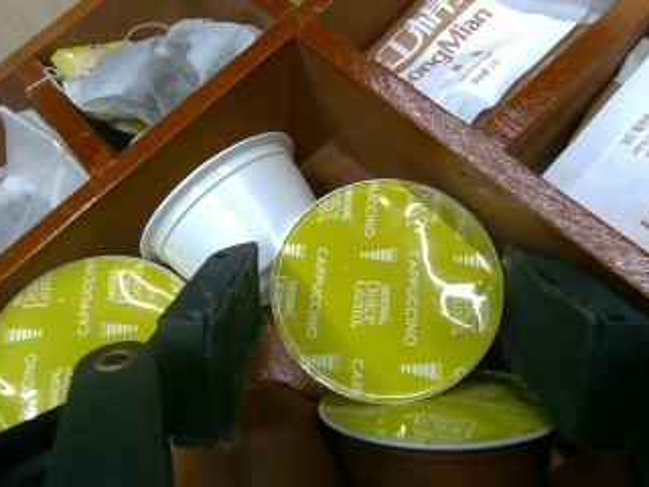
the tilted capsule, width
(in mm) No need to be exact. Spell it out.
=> Forty-six millimetres
